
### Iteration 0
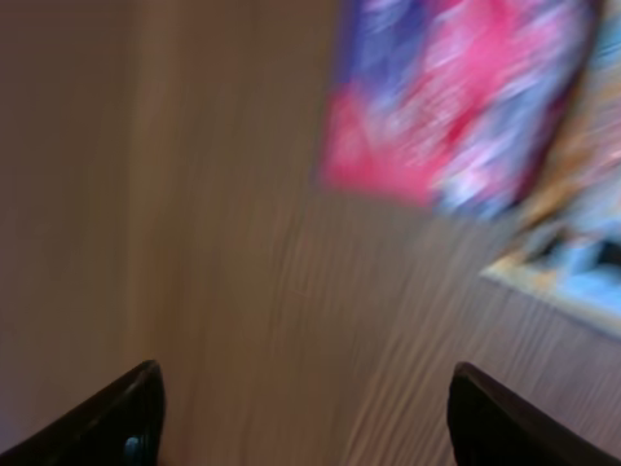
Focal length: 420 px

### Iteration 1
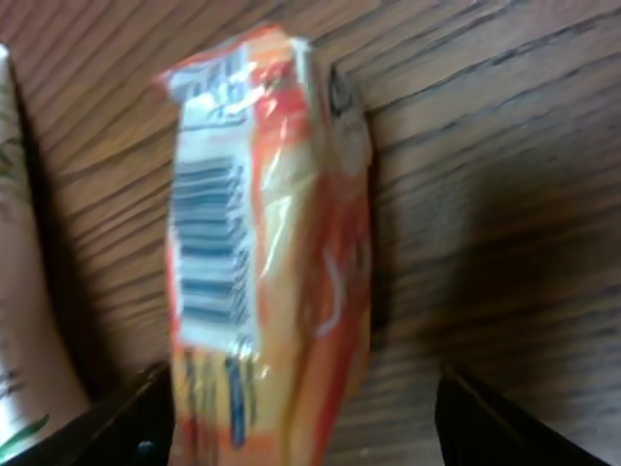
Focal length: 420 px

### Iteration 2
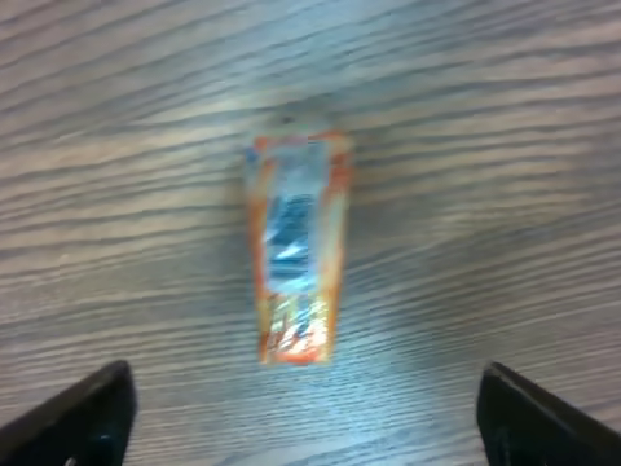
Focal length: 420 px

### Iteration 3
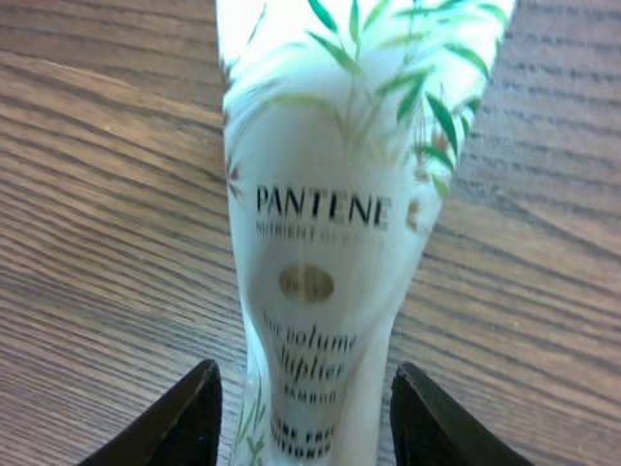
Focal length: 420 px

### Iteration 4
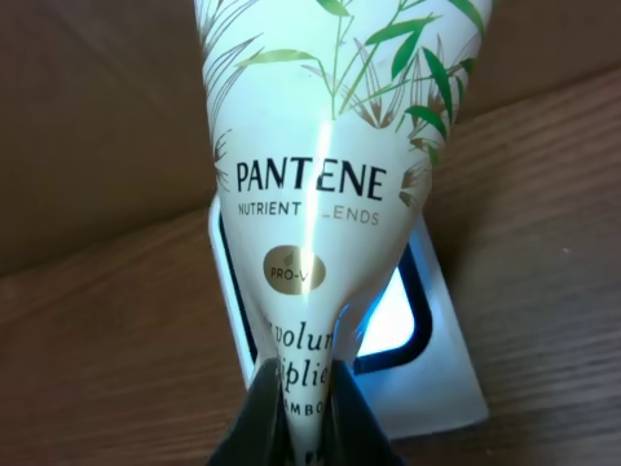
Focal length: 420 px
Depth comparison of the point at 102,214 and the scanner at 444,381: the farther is the point at 102,214.
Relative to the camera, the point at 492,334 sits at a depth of 0.201m.
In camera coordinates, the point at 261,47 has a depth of 0.088m.
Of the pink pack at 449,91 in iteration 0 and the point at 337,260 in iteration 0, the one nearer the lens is the pink pack at 449,91 in iteration 0.
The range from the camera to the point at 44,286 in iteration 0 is 0.496m.
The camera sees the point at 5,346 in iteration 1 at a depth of 0.115m.
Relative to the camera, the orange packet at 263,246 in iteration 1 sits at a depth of 0.062m.
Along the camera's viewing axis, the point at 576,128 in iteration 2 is 0.160m out.
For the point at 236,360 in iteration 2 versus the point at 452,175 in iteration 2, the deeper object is the point at 236,360 in iteration 2.
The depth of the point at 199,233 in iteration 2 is 0.176m.
